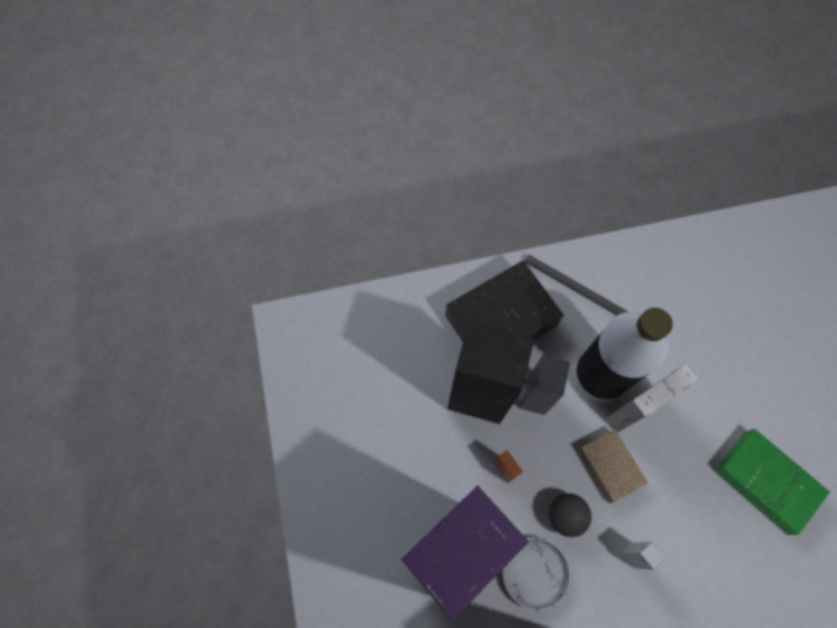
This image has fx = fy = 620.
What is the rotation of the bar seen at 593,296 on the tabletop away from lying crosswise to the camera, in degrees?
34°
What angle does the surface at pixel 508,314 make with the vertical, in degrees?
90°
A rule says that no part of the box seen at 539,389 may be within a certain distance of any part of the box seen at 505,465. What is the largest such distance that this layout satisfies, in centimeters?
6.2 cm
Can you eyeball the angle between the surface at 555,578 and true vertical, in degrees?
89°
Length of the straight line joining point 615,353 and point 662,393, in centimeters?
7.7 cm
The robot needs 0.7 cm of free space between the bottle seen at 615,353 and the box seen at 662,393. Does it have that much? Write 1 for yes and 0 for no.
1
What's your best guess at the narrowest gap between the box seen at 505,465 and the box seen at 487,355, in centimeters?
3.7 cm
